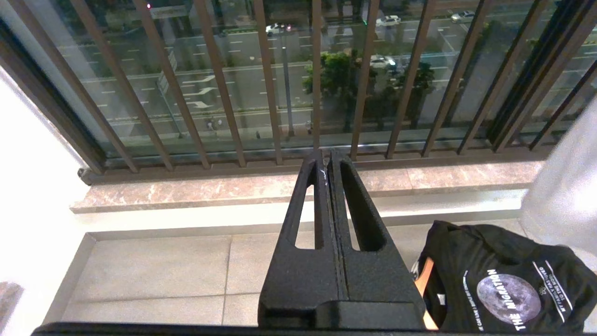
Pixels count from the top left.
Q: More than 1200mm between the camera and pixel (191, 113)?
[A] Yes
[B] No
A: B
Q: From where this photo was taken, how far away is pixel (180, 196)?
[A] 1026mm
[B] 635mm
A: A
Q: What's the depth of pixel (315, 26) in this frame?
[A] 1049mm
[B] 444mm
[C] 683mm
[D] 1611mm
A: C
